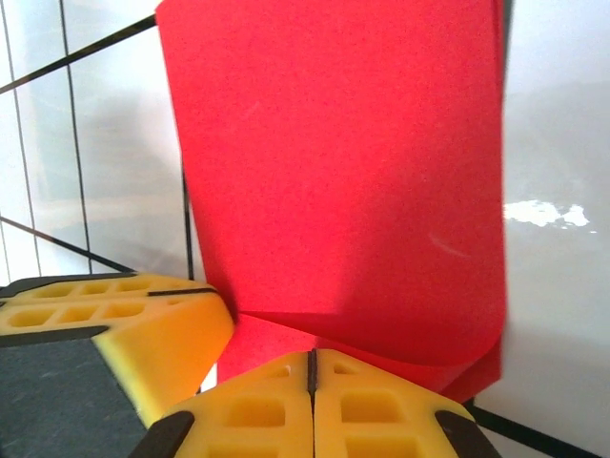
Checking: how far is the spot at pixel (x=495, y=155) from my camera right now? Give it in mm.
68 millimeters

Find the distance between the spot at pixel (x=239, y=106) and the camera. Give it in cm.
10.9 centimeters

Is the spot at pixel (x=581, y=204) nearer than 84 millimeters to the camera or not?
Yes

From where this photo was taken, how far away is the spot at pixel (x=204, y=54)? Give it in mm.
114 millimeters

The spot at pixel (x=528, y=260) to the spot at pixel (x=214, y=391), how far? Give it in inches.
2.5 inches

